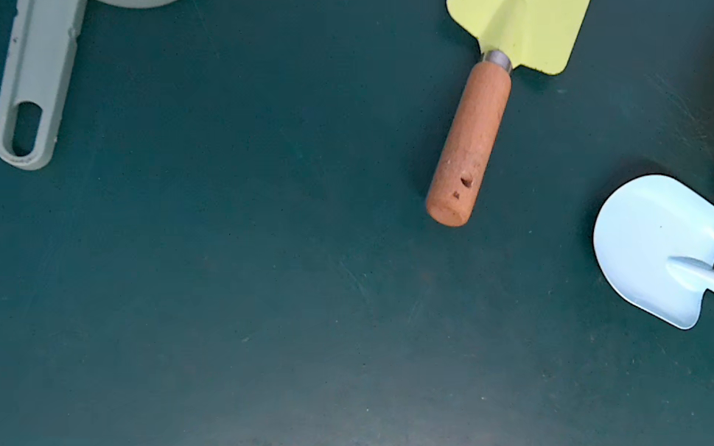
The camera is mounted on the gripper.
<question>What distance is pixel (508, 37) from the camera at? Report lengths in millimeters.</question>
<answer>Its depth is about 269 millimeters.</answer>
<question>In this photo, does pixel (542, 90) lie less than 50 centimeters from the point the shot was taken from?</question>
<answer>yes</answer>
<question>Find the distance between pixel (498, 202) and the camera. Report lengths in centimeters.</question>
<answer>Estimated at 27.3 centimeters.</answer>
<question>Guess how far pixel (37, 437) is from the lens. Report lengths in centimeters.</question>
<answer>Around 26.1 centimeters.</answer>
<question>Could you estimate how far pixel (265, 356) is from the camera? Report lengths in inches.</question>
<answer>10.4 inches, roughly.</answer>
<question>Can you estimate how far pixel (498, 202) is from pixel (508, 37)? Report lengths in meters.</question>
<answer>Estimated: 0.080 meters.</answer>
